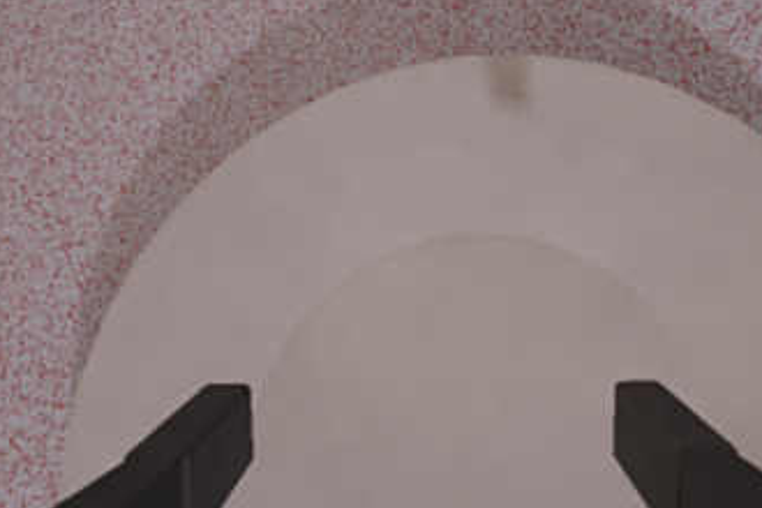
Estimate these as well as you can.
**Question:** Which way should the end effector shift to line up with the plate near column 479, row 402, left or right?
A: left
B: right
**Answer:** B

**Question:** Robot self-check: advance 20 cm in gripper direction; still short of the plate near column 479, row 402?
A: Yes
B: No
**Answer:** B

